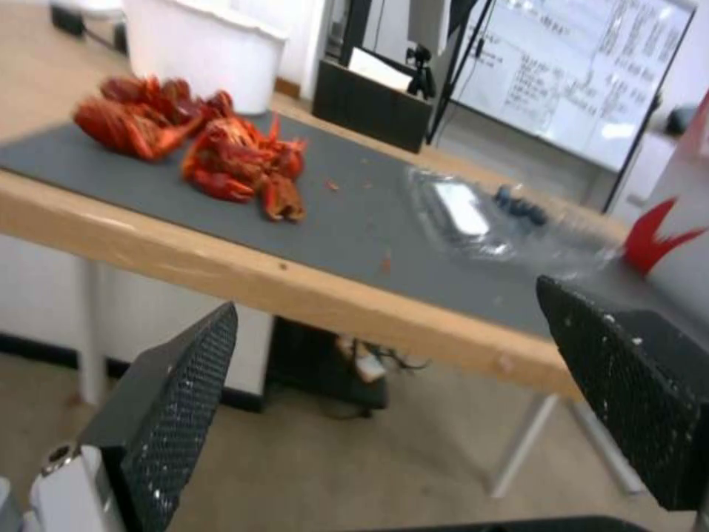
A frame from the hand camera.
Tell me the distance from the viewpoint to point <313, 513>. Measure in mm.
997 millimeters

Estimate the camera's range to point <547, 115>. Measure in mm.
2644 millimeters

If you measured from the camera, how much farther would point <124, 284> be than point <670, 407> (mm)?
947 millimeters

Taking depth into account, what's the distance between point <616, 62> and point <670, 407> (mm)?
3205 millimeters

